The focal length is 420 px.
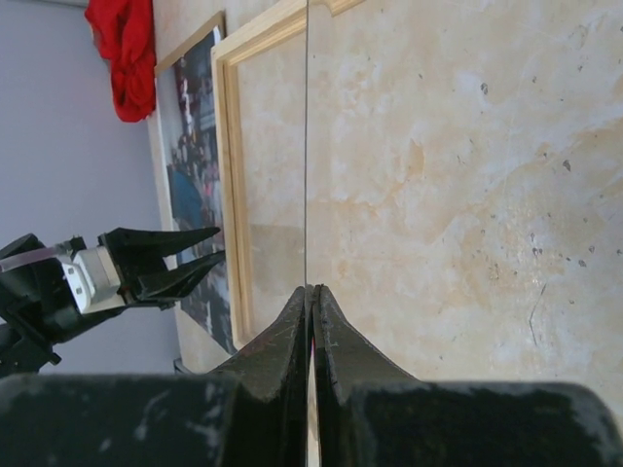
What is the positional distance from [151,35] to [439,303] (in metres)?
0.66

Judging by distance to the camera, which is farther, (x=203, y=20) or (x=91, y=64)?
(x=91, y=64)

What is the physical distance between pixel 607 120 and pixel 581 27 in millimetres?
39

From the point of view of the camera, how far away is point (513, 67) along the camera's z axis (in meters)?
0.19

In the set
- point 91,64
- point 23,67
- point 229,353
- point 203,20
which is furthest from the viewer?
point 91,64

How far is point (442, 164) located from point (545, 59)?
7.2 centimetres

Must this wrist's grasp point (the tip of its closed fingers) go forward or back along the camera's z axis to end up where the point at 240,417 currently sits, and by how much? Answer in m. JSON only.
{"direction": "back", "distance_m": 0.111}

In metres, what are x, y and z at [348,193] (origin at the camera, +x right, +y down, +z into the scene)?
(0.027, -0.030, 0.311)

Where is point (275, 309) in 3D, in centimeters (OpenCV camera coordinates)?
(-3.7, 7.9, 43.7)

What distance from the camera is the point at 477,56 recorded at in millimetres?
207

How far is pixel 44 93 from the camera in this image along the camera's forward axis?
780 millimetres

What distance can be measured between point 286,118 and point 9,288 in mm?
325

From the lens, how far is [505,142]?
0.20 meters

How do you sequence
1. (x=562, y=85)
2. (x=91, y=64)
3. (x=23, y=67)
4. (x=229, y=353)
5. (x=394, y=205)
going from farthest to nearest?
(x=91, y=64)
(x=23, y=67)
(x=229, y=353)
(x=394, y=205)
(x=562, y=85)

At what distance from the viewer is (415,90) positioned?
0.801 feet

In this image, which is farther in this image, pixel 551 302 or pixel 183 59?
pixel 183 59

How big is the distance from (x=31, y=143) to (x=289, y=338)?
85.9cm

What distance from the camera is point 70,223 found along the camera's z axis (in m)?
0.80

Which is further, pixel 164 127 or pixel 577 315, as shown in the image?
pixel 164 127

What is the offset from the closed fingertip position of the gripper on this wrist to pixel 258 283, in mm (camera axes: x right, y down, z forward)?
(-59, 34, 318)

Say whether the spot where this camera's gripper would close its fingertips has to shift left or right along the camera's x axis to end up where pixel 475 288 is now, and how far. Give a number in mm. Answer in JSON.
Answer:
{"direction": "right", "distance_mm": 88}

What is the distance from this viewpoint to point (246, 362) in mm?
82

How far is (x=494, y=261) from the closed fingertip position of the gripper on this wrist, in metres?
0.11

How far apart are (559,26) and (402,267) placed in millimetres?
153

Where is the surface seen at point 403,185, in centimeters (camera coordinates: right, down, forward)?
(5.7, -3.0, 26.2)

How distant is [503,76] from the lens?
19.6cm

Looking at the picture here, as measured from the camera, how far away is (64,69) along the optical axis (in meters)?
0.80
